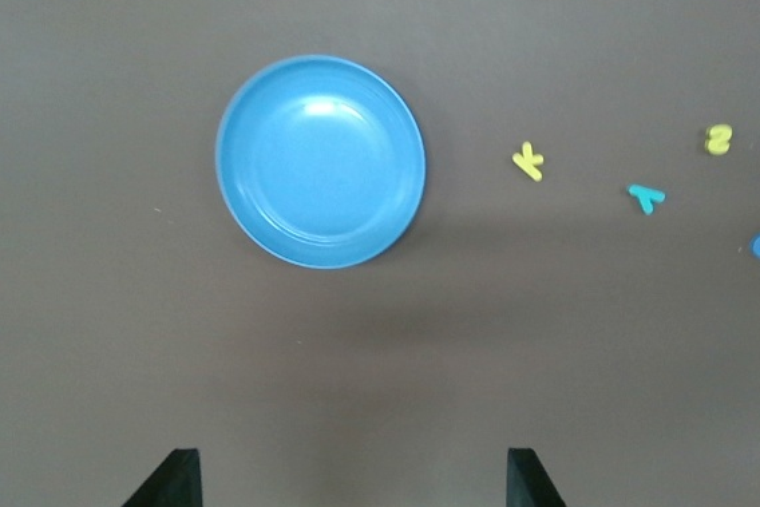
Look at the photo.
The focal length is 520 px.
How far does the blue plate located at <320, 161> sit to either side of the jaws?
5.6 cm to the left
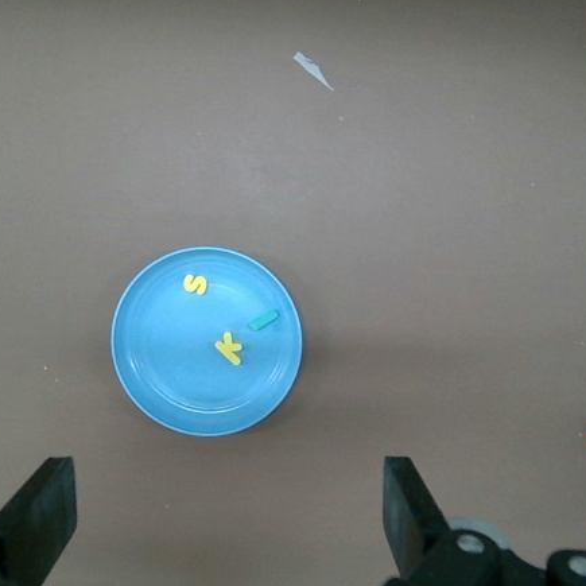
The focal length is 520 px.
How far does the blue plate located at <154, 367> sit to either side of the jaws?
10.8 cm to the left
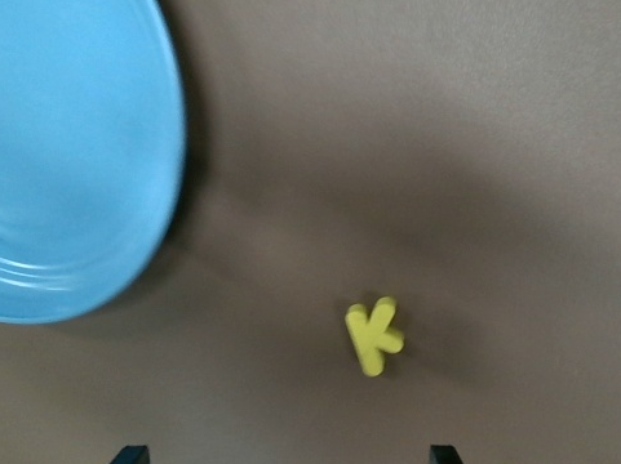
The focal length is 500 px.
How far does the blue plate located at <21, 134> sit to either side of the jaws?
12.6 cm to the left
